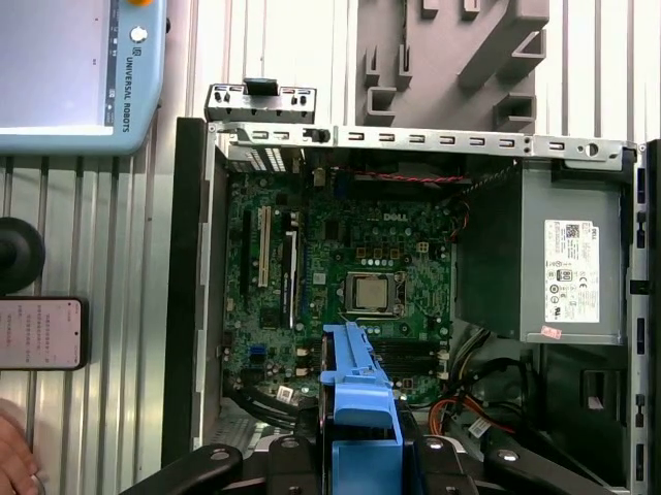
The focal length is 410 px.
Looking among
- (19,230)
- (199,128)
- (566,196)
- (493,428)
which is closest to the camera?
(199,128)

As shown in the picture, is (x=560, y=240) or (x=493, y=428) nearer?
(x=560, y=240)

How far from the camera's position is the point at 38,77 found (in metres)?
0.432

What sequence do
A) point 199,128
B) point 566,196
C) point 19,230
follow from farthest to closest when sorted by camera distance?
point 19,230, point 566,196, point 199,128

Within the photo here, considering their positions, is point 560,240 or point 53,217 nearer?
point 560,240

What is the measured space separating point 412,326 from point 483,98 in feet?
0.896

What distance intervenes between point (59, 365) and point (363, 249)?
1.154 feet

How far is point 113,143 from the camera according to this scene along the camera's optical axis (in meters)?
0.421

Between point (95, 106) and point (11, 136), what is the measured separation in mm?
94

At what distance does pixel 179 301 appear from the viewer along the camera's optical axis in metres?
0.285

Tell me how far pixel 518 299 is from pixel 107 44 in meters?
0.475

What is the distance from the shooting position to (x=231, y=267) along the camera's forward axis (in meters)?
0.443

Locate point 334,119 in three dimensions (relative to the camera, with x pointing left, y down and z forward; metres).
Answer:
(-0.004, -0.152, 0.465)

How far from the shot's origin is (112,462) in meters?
0.448

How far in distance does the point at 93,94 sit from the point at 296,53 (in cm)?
22.5

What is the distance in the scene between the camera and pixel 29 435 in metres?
0.447

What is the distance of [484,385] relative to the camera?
454 mm

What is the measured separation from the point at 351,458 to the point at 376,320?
332mm

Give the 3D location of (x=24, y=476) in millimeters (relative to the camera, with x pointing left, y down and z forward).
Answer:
(322, 236, 425)

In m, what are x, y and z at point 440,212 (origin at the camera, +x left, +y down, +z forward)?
(-0.121, -0.044, 0.452)

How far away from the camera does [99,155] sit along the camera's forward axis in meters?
0.430

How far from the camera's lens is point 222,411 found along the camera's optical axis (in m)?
0.445

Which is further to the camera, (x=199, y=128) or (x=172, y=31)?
(x=172, y=31)
